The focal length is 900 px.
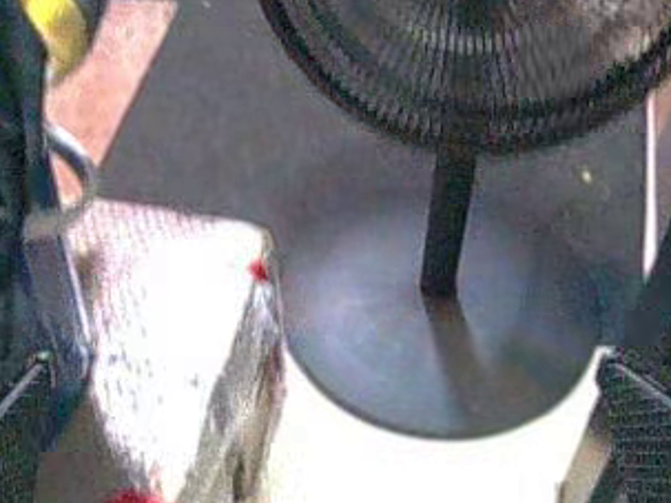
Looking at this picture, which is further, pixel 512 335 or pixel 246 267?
pixel 512 335

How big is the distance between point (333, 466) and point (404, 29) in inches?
15.39

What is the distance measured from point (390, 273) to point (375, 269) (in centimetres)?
1.7

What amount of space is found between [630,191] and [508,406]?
0.325m

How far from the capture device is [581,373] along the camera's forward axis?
0.876 metres

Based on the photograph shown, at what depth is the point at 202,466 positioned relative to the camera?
24.45 inches

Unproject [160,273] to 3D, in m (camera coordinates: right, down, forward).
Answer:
(-0.139, 0.017, 0.707)

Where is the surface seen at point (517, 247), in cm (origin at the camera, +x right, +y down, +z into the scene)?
(18.8, -0.5, 97.4)

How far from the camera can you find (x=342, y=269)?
95.7cm

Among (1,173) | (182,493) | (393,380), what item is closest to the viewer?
(1,173)

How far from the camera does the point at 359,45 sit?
0.649m

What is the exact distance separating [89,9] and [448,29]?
29.8 cm

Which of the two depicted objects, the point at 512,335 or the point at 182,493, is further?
the point at 512,335

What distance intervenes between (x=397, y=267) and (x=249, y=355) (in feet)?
0.932

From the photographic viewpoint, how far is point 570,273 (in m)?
0.950

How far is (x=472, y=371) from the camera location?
2.878 ft

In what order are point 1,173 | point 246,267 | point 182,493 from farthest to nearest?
point 246,267 > point 182,493 > point 1,173

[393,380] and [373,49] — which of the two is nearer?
[373,49]

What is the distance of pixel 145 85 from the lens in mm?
1164

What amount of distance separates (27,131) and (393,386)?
598 mm

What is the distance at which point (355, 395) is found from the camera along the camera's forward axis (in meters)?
0.858

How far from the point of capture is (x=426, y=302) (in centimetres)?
92.6

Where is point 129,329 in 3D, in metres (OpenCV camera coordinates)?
(-0.155, 0.058, 0.668)
